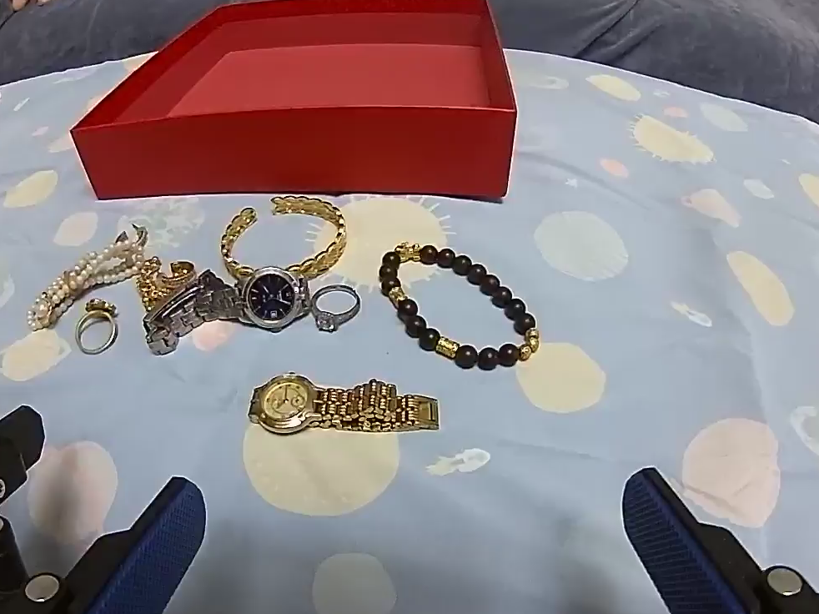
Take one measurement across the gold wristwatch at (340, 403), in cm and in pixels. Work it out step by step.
True size ~ 6.6 cm
Edge pixels: (250, 403), (437, 403)
Size in pixels = 437 - 250 = 187 px
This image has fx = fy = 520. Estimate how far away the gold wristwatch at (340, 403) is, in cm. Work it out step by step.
Depth = focal length * true size / size in pixels = 520 * 6.6 / 187 = 18.4 cm
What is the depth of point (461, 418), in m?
0.175
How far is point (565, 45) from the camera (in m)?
0.731
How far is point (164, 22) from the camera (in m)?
0.764
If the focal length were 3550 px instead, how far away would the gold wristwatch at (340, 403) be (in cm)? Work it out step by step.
Depth = focal length * true size / size in pixels = 3550 * 6.6 / 187 = 125.3 cm
